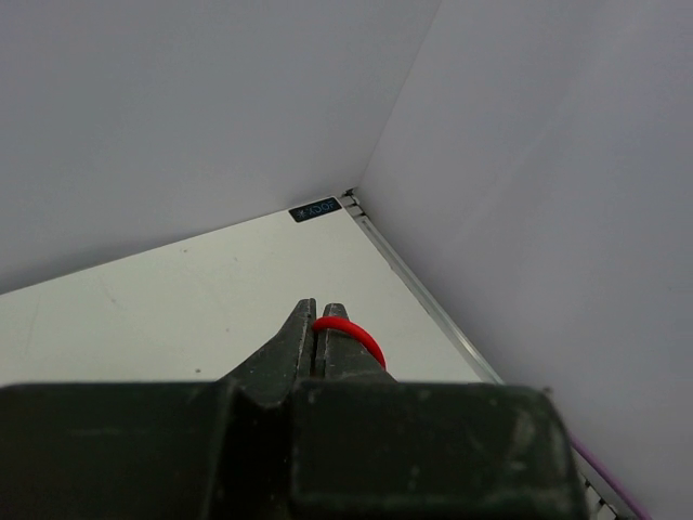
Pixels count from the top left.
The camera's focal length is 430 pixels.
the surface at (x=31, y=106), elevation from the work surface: 27 cm
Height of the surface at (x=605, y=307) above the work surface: 21 cm
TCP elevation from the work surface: 46 cm
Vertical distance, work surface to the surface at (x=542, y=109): 35 cm
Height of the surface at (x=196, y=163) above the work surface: 15 cm
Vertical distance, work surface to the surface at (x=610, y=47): 45 cm
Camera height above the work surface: 59 cm
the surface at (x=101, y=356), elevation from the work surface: 0 cm
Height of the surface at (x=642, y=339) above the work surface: 22 cm
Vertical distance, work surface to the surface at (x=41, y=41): 33 cm
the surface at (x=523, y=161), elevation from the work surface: 28 cm
